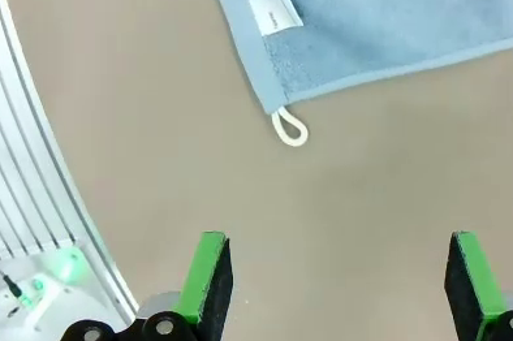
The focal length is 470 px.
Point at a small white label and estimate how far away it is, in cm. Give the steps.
Pixel: (274, 11)
Edge pixels: (255, 16), (292, 4)
Span in the image = sqrt((292 - 255)^2 + (16 - 4)^2) = 39 px
Physical span ≈ 2.7 cm
Distance = focal length * physical span / span in the image = 470 * 2.7 / 39 = 32.5 cm
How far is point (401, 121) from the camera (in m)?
0.346
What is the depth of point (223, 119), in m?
0.340
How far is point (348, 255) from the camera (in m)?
0.383
